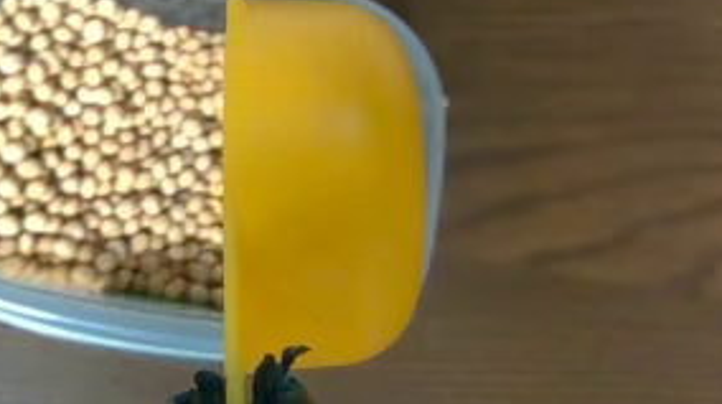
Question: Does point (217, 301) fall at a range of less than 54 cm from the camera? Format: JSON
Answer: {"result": true}

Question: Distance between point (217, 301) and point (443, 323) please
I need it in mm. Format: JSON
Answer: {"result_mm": 111}

